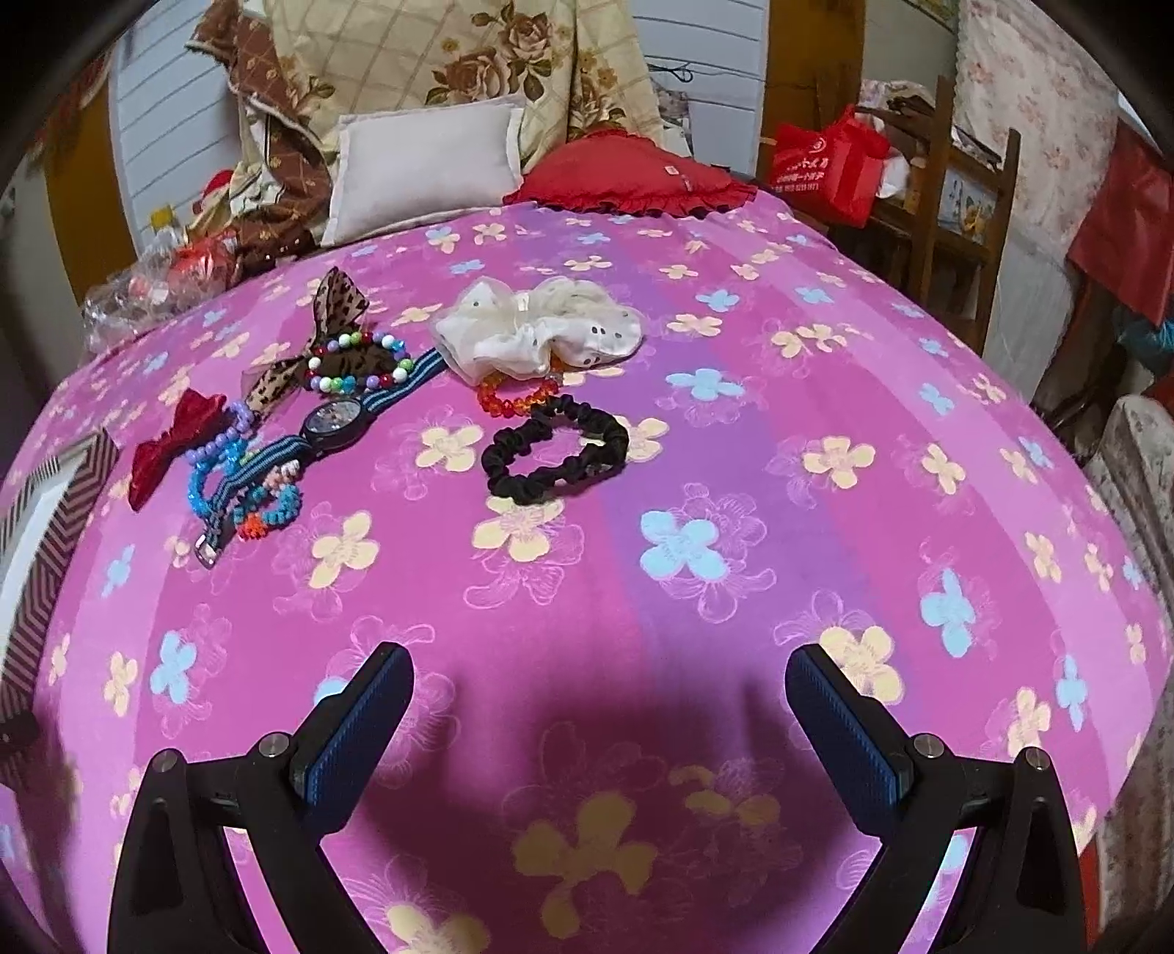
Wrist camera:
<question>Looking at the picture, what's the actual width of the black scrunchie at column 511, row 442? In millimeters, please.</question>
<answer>around 68 millimeters</answer>
